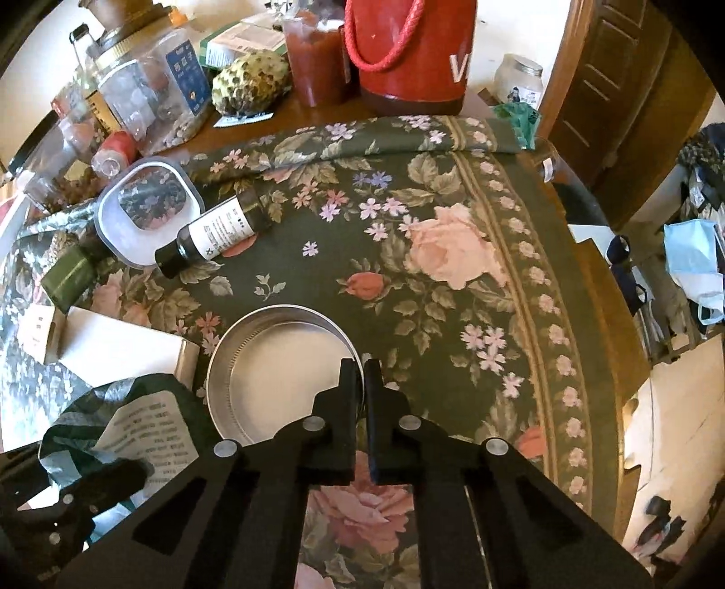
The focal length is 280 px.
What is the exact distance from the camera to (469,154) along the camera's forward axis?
18.8 centimetres

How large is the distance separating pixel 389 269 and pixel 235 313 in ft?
0.295

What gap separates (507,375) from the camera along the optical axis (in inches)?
4.94

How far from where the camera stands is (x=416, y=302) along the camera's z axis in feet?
0.475

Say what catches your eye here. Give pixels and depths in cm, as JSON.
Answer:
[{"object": "counter", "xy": [453, 190], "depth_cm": 17.3}]

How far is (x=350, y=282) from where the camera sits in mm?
152

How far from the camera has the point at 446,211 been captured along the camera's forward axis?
0.166 m

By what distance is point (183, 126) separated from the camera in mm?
240

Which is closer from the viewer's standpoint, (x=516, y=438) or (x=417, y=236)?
(x=516, y=438)

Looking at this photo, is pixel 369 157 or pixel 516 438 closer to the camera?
pixel 516 438

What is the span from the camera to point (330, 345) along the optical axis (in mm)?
132

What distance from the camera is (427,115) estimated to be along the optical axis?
0.204m

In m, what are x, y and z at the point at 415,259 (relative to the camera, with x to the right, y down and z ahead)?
(0.035, -0.023, 0.155)

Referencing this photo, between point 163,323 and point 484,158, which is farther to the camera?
point 484,158

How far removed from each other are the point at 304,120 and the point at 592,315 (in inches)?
11.46

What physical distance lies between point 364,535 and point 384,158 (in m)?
0.237

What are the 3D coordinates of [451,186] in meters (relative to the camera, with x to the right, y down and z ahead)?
(0.067, -0.079, 0.175)

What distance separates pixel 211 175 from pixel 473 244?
20.3cm
